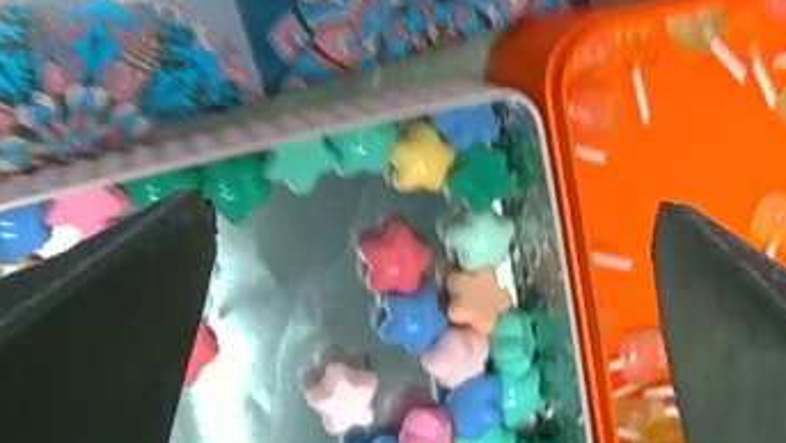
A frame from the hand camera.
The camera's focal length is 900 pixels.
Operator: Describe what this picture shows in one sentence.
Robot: A gripper's two dark fingers reach over a light-rimmed container of colourful star-shaped pieces, beside an orange tray holding lollipops.
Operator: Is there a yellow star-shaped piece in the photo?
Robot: Yes, there is a yellow star-shaped piece.
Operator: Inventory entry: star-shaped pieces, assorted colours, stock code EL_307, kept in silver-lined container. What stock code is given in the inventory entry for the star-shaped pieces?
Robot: The stock code is EL_307.
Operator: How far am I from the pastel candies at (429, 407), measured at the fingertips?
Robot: 189 mm
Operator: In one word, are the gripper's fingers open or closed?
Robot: Open
